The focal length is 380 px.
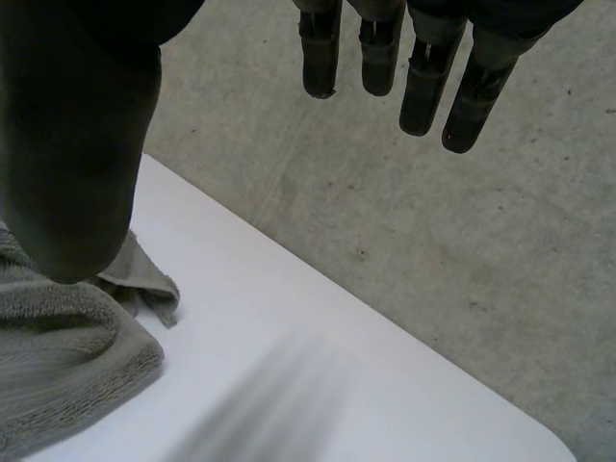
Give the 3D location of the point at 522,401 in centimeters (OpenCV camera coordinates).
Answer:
(36.1, 28.9, 62.3)

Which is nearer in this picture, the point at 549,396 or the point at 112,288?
the point at 112,288

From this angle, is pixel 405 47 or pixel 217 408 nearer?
pixel 217 408

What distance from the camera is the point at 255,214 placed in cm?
75.4

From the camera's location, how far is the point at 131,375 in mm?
343

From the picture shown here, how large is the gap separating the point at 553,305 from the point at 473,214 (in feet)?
0.609

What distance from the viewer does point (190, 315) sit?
452 millimetres

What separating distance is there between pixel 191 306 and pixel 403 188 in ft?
1.275

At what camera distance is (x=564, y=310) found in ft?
1.897

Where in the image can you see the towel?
[58, 367]

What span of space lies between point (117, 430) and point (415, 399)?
38.0 centimetres

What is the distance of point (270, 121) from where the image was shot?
71.1 centimetres

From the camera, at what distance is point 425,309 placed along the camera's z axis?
25.90 inches

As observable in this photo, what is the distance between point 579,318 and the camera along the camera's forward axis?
0.572m

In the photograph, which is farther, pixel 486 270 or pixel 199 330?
pixel 486 270

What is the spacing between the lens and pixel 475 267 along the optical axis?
616 millimetres

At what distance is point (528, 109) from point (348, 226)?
13.07 inches

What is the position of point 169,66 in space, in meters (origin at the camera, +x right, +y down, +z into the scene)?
(-0.277, -0.331, 0.775)
